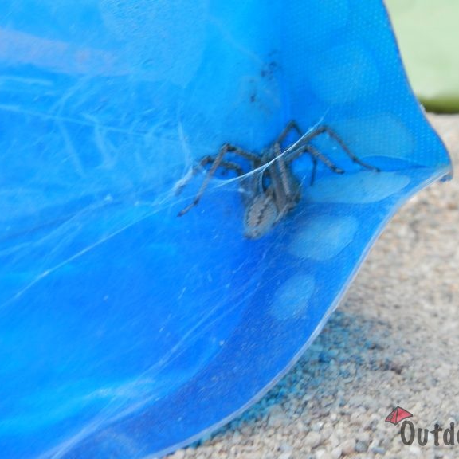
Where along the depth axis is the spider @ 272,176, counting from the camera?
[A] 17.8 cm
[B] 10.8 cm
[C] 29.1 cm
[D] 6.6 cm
[A]

